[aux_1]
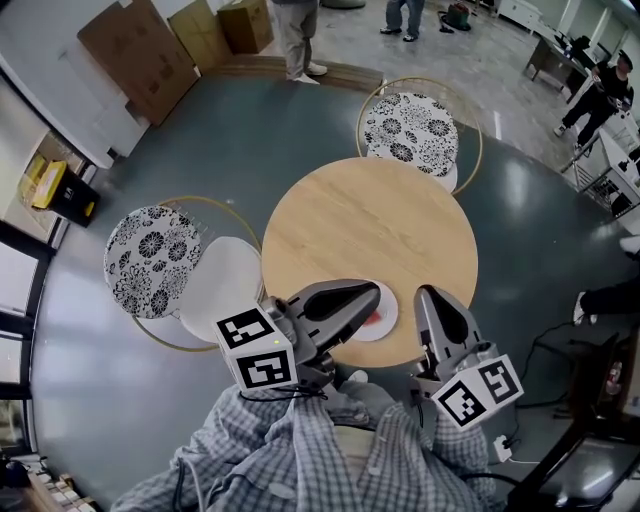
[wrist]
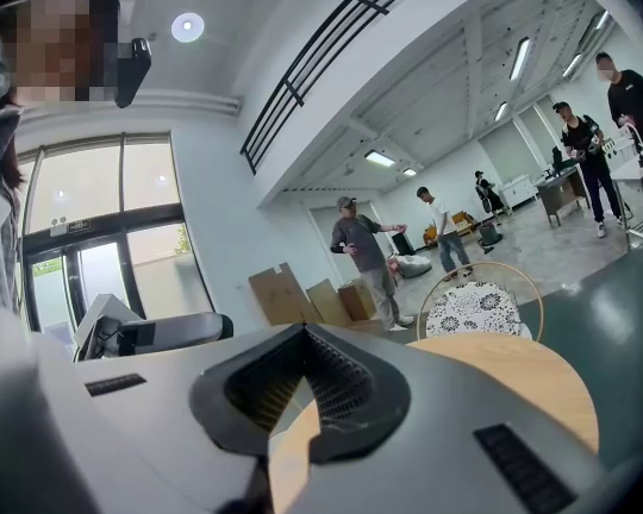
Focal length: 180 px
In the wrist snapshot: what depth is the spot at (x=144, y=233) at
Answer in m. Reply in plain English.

The depth is 1.86m.

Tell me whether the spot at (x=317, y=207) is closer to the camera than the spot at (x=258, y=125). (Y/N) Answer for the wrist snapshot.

N.

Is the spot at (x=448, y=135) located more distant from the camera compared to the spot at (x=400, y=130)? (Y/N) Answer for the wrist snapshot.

Y.

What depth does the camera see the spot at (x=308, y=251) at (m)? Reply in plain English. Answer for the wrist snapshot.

The spot at (x=308, y=251) sits about 3.31m away.

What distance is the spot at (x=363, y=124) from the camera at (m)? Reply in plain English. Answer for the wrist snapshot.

Looks like 1.98m.

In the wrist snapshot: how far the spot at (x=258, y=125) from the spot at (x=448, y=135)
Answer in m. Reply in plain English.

Straight line: 4.28m.

